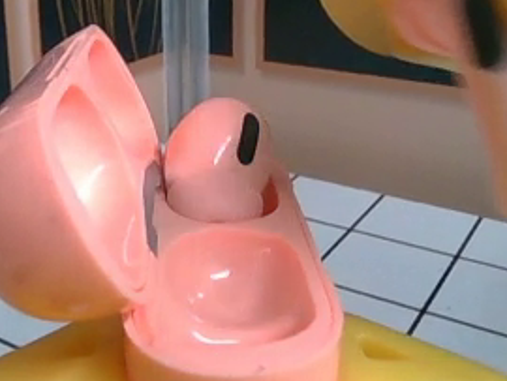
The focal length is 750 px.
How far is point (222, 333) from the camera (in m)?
0.069
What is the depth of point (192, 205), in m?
0.087
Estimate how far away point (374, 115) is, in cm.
83.7
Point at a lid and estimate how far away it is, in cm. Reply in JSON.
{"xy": [57, 177], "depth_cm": 6.3}
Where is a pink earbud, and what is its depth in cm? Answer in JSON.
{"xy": [216, 156], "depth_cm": 9.3}
